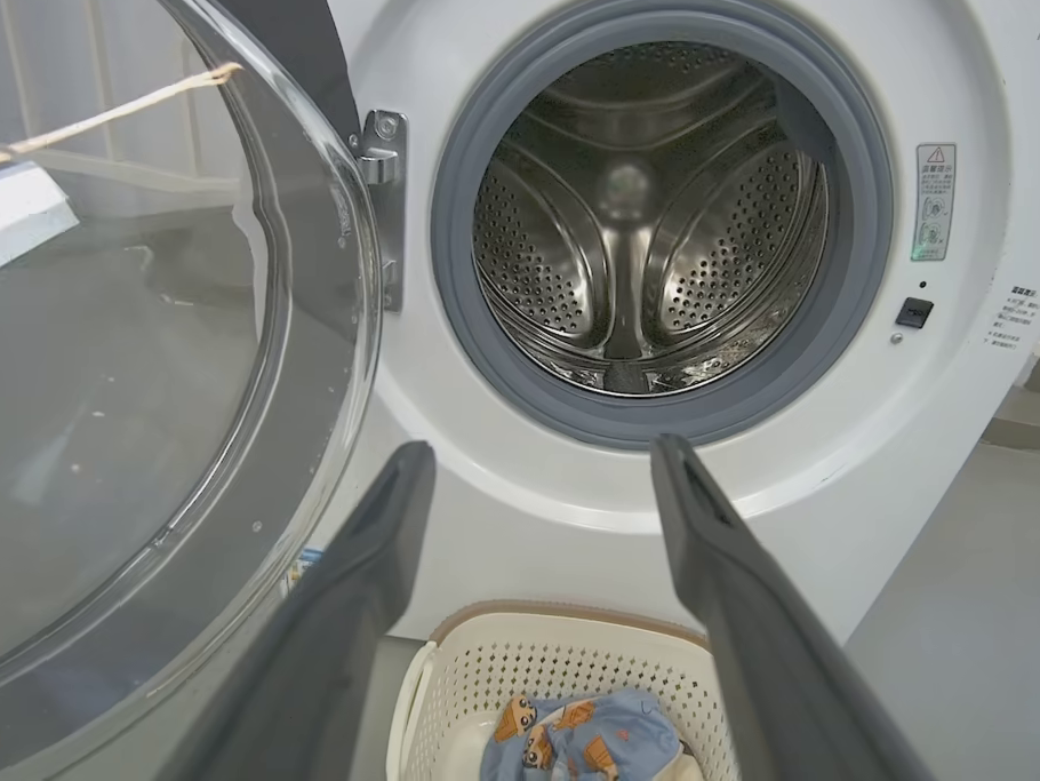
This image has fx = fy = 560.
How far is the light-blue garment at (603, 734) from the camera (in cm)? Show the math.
Real size ≈ 15.1 cm
Opposite edges: (494, 734), (676, 734)
Size in the image = 676 - 494 = 182 px
Depth = focal length · real size / size in the image = 560 · 15.1 / 182 = 46.5 cm
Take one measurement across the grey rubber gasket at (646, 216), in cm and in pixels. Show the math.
Real size ≈ 29.0 cm
Opposite edges: (432, 216), (893, 216)
Size in the image = 893 - 432 = 461 px
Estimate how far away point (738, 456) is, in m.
0.424
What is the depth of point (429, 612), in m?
0.498
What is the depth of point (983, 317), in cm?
35.6
